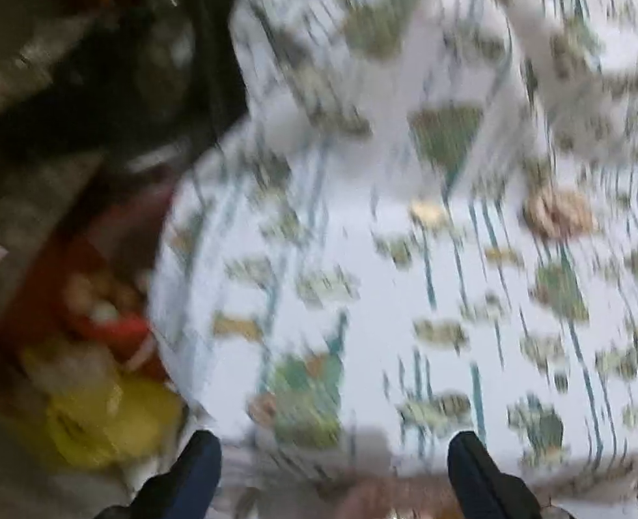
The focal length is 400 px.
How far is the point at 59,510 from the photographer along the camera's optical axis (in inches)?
12.58

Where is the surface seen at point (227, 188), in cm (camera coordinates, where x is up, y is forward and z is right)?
(7.1, 37.9, -8.8)

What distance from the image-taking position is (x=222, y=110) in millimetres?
573

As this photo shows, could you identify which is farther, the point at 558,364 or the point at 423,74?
the point at 423,74

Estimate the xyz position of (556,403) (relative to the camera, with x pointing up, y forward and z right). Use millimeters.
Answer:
(-103, 250, 182)

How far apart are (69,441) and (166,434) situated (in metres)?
0.186

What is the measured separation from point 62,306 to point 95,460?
0.612ft

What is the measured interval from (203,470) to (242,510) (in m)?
0.375

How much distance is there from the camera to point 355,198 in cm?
39.2

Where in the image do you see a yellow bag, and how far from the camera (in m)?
(103, 414), 0.367 m

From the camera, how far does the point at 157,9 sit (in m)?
0.387

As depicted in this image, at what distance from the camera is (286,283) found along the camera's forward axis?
330 millimetres

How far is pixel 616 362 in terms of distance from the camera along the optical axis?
273 millimetres

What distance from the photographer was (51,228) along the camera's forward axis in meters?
0.402

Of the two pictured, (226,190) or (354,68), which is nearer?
(354,68)

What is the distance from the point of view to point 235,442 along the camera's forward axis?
243mm

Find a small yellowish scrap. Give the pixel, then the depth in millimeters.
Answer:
(426,210), 395 millimeters

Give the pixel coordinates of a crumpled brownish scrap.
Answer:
(560, 210)

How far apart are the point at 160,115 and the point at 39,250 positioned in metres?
0.220
